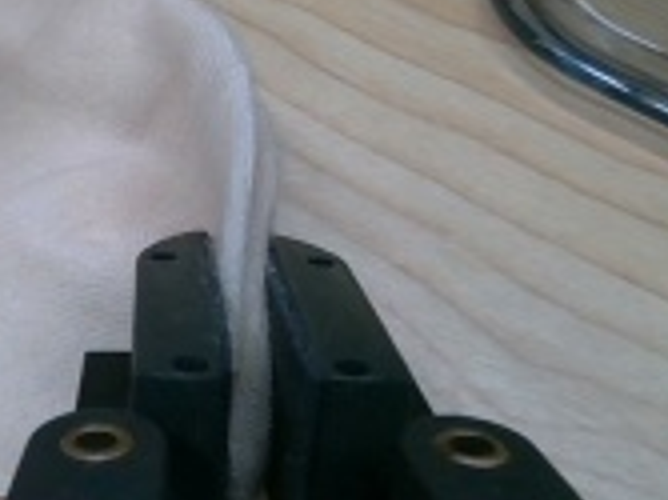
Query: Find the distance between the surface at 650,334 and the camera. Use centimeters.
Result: 12.5 centimeters
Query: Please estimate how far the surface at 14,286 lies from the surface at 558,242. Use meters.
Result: 0.076 meters
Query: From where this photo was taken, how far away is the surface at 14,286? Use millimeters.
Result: 101 millimeters
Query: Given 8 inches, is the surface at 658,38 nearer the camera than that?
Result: Yes
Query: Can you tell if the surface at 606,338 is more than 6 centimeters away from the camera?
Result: Yes
